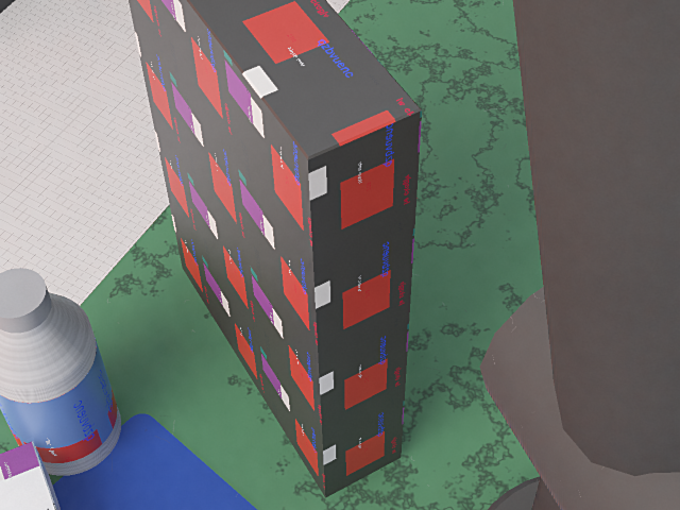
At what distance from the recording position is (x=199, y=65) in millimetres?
503

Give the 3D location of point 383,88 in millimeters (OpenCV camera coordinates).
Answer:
(16, -63, 445)

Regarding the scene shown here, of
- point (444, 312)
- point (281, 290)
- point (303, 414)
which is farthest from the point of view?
point (444, 312)

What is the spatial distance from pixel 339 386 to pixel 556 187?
290 mm

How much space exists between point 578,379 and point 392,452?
11.52 inches

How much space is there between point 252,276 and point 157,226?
0.665 ft

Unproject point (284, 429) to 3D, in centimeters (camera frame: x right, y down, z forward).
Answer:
(-3.2, 10.0, 66.9)

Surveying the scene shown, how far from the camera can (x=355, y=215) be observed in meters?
0.47

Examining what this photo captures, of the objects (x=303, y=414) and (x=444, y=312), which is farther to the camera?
(x=444, y=312)

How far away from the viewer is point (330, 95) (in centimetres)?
44.3

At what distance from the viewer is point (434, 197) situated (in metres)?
0.78

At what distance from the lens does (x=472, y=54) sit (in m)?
0.86

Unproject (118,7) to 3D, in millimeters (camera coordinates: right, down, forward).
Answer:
(-366, -408, 1923)

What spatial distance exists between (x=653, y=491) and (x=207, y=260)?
331 mm

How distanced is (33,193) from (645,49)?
154.3cm

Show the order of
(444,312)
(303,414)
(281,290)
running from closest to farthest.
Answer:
1. (281,290)
2. (303,414)
3. (444,312)

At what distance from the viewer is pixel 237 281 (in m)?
0.61

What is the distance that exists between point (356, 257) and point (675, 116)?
0.26m

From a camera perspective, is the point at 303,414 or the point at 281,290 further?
the point at 303,414

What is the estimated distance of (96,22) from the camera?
1.90 m

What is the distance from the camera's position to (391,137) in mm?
441

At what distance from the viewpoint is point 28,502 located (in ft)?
1.97
